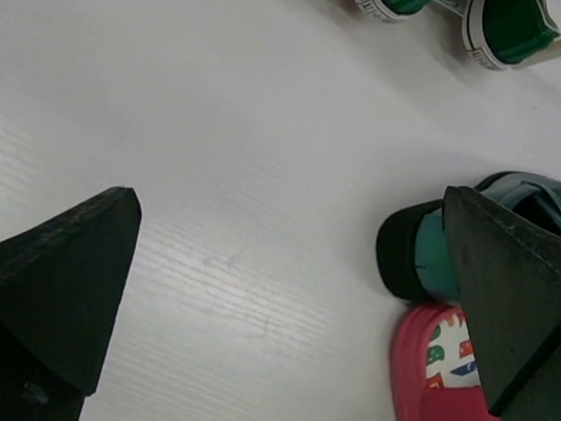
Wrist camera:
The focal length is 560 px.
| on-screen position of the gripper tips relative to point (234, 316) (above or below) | above |
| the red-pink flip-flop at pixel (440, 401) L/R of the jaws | right |
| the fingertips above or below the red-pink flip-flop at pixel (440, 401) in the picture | above |
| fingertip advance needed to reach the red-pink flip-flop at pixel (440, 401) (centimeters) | 3 |
